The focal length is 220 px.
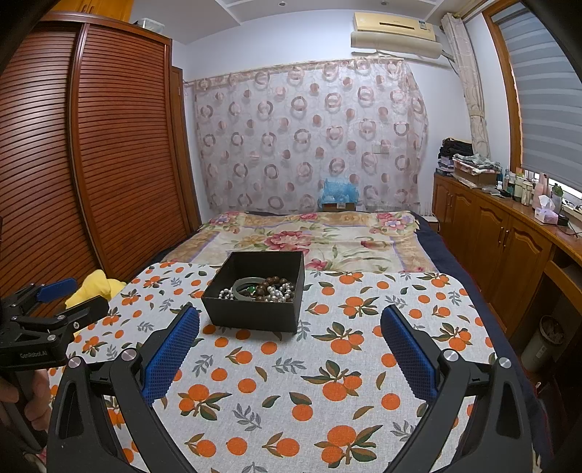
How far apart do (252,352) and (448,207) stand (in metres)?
2.02

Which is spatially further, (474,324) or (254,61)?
(254,61)

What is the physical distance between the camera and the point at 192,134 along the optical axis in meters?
2.01

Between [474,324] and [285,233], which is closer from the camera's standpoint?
[474,324]

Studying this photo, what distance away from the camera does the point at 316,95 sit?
1723 mm

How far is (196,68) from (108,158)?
1818mm

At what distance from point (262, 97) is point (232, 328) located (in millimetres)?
2151

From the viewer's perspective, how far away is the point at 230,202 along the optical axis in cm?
231.9

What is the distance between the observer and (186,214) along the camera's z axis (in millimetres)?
1407

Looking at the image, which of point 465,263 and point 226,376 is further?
point 465,263

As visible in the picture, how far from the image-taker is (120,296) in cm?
37.5

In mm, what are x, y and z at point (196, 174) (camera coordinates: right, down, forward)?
(-987, -751, 2145)

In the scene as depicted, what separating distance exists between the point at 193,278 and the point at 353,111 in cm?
199.5

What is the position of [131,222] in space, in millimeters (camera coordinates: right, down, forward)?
(-791, -116, 920)

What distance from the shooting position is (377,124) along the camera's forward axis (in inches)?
67.85

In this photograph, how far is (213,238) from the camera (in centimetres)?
125.0

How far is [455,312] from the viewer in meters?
0.26
